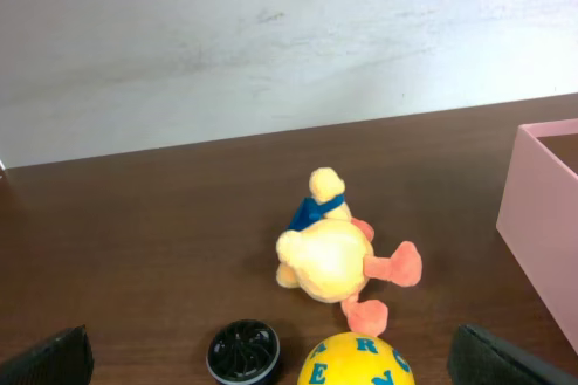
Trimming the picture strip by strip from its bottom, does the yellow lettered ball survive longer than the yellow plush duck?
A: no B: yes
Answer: A
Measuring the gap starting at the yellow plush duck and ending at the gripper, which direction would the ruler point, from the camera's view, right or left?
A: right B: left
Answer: B
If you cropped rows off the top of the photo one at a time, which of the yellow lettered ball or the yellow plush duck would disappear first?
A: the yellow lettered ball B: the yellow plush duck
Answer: B
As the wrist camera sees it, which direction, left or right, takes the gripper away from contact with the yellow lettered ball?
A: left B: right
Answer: A
